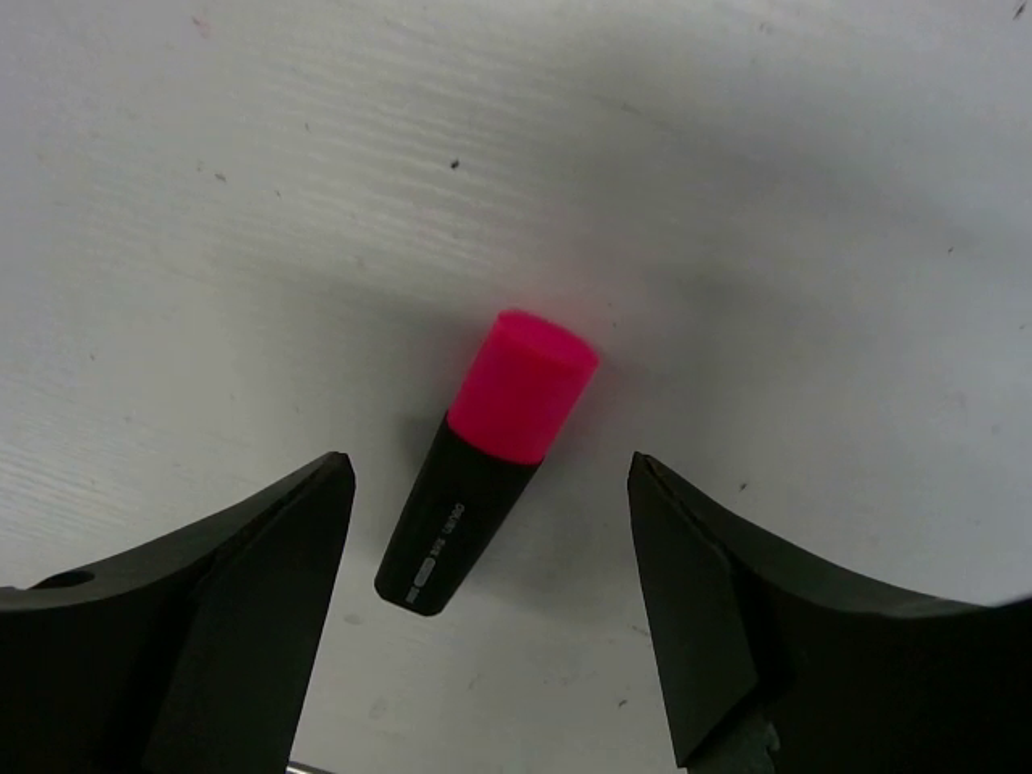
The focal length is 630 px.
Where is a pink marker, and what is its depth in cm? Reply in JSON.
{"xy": [532, 370], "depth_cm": 14.4}
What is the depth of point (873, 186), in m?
0.128
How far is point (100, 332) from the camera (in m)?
0.173
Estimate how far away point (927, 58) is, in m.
0.116
